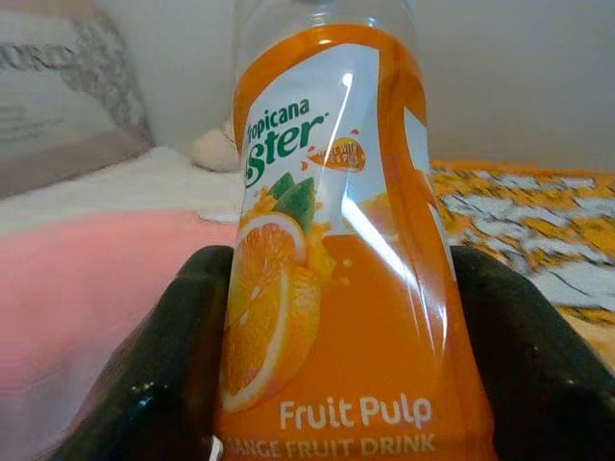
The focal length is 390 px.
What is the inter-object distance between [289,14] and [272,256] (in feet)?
0.200

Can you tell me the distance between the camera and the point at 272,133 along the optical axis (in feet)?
0.263

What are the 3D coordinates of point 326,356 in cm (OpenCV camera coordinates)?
(0.3, 2.0, 6.1)

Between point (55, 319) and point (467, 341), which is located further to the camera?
point (55, 319)

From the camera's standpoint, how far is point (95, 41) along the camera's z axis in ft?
3.735

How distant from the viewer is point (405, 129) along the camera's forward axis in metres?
0.079

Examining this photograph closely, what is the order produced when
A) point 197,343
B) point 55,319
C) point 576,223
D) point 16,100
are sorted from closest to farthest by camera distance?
point 197,343
point 55,319
point 576,223
point 16,100

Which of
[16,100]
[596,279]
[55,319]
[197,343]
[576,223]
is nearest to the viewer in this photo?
[197,343]

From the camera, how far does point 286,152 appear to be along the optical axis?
7.7cm

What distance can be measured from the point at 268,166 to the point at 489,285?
47 mm

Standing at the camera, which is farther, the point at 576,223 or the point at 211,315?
the point at 576,223

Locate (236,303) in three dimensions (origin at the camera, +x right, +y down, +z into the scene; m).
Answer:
(-0.013, 0.014, 0.073)

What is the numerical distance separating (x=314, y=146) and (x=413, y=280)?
0.031 metres

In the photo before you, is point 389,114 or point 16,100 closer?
point 389,114

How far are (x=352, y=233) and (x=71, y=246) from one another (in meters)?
0.317

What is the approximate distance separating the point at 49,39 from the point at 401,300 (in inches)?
49.29

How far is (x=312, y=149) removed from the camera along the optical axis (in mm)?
75

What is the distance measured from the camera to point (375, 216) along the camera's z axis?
0.228 feet

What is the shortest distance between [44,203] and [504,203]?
1004 millimetres

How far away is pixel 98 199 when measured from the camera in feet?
2.831

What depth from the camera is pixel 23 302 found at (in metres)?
0.267

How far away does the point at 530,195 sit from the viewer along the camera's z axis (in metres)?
0.930

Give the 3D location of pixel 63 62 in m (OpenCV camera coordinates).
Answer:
(-0.640, -0.437, 1.030)
